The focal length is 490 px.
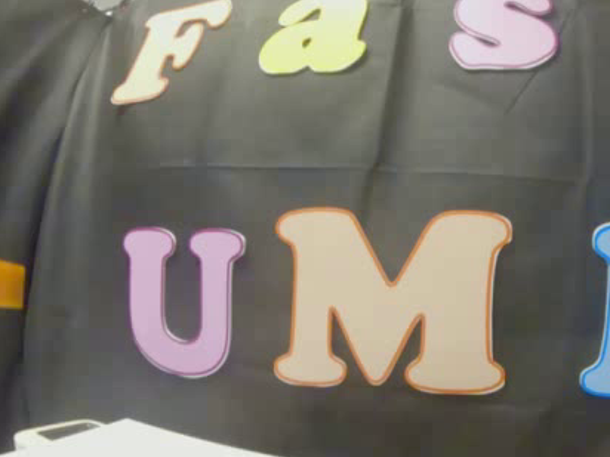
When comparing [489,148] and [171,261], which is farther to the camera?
[171,261]

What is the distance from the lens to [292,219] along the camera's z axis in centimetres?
79.5

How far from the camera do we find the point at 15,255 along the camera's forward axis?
1.016m

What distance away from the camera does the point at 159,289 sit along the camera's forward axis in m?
0.876

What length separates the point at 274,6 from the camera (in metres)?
0.915

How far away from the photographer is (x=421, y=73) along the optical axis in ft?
2.508

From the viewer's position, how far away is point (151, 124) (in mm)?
959

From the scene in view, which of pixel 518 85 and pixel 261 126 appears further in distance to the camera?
pixel 261 126

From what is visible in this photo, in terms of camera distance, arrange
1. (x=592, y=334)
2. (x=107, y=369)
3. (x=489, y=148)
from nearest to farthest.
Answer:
(x=592, y=334) → (x=489, y=148) → (x=107, y=369)

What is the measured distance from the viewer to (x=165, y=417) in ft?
2.734

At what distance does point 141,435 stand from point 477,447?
0.522 m

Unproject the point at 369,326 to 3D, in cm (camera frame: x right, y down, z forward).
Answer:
(9.8, 17.2, 71.8)

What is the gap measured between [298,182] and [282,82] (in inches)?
9.17

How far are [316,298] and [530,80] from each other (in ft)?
1.782

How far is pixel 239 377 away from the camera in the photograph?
2.586 ft

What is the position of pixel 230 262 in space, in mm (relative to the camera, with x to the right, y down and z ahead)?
(-132, 65, 825)

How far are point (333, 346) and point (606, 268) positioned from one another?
0.451 m

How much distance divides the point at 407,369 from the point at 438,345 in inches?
2.56

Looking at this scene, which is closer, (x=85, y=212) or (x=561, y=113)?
(x=561, y=113)

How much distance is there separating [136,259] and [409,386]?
0.582 meters

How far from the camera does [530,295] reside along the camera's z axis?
2.101 ft

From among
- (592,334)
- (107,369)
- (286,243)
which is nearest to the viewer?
(592,334)

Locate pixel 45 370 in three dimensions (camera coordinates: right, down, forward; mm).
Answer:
(-641, 346, 970)
